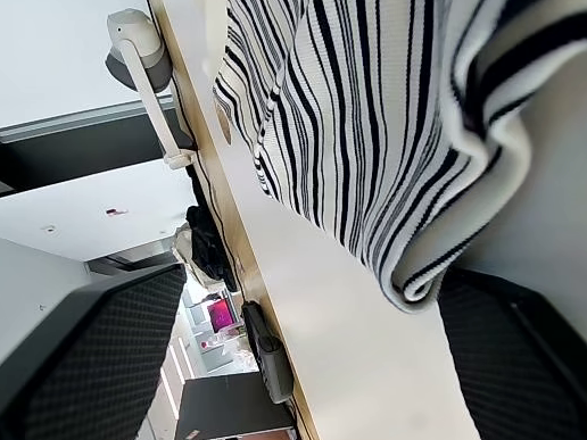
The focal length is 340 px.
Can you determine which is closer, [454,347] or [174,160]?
[454,347]

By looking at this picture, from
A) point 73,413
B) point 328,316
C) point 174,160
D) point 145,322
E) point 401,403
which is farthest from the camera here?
point 174,160

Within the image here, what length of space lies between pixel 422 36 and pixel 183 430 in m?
0.801

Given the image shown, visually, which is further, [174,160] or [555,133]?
[174,160]

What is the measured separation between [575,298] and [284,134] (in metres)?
0.117

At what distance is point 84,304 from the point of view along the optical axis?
0.212ft

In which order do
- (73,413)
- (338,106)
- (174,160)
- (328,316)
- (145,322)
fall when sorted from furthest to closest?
(174,160) → (328,316) → (338,106) → (145,322) → (73,413)

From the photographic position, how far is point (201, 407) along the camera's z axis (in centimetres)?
77.0

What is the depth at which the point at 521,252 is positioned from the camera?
0.236ft

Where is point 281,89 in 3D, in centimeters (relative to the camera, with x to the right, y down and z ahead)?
(-0.4, -5.0, 13.9)

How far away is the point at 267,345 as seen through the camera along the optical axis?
0.469 metres

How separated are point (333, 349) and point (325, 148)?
0.509ft

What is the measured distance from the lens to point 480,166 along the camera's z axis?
0.231 ft

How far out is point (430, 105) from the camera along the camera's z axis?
77 millimetres

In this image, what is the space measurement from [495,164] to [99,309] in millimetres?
82

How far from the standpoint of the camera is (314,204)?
5.71 inches

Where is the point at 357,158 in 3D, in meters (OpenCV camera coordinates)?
(0.020, -0.019, 0.107)

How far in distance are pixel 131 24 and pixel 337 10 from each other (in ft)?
2.090

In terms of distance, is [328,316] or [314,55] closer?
[314,55]

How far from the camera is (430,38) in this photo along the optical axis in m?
0.074

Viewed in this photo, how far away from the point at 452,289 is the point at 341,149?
5.7cm

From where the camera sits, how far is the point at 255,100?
187 mm

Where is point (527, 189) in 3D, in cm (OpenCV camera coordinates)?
(4.8, -0.6, 6.8)
